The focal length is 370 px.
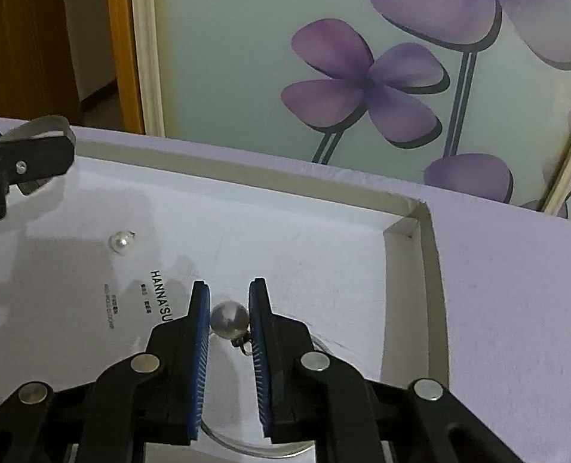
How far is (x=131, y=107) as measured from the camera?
0.632m

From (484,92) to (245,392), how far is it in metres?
0.584

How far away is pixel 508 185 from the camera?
615 mm

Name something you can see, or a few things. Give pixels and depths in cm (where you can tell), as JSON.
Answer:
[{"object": "white pearl stud", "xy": [121, 241], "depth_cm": 20.6}, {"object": "grey pearl earring", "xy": [228, 318], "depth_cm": 11.7}, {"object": "thin hoop", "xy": [230, 446]}]

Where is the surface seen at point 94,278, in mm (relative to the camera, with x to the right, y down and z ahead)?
(-105, 28, 185)

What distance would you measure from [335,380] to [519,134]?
655 millimetres

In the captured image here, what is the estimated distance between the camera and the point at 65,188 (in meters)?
0.235

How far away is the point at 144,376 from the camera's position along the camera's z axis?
0.230 ft

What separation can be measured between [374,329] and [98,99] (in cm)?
232.1

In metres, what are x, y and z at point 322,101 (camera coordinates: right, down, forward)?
(0.066, -0.216, 0.589)

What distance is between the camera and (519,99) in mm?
505

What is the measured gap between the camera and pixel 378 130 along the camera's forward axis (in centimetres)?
60.5

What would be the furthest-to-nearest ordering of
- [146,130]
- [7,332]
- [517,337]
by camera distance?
1. [146,130]
2. [517,337]
3. [7,332]

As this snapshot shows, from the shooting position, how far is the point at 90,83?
1813mm

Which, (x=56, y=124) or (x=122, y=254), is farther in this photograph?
(x=122, y=254)

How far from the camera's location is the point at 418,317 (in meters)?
0.182

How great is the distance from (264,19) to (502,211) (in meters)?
0.448

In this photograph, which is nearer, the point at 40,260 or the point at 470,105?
the point at 40,260
